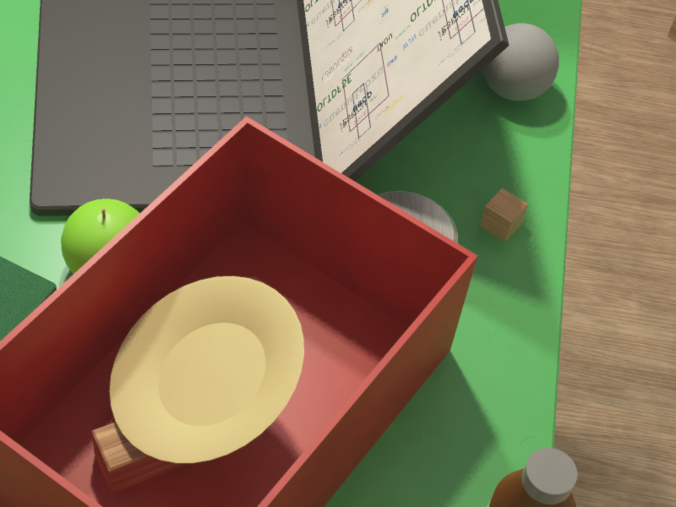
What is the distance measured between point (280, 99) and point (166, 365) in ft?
0.99

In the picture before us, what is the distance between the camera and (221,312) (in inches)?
35.58

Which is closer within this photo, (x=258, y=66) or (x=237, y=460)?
(x=237, y=460)

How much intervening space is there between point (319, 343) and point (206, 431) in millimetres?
147

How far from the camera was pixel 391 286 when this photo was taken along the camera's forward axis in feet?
3.17

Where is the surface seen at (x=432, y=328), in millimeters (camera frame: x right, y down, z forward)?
(64, 51, 887)

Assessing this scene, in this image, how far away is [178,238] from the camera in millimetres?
948

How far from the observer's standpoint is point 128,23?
1.15 m

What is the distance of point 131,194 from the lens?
1.03m

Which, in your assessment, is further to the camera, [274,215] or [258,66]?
[258,66]

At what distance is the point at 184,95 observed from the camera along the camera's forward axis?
1098 millimetres

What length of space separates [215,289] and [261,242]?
12.4 cm

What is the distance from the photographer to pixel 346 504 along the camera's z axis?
89.9 centimetres

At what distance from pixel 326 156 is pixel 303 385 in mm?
205

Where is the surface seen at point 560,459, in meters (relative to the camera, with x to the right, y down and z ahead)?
(0.130, 0.120, 0.757)

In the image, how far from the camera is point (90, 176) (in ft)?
3.41
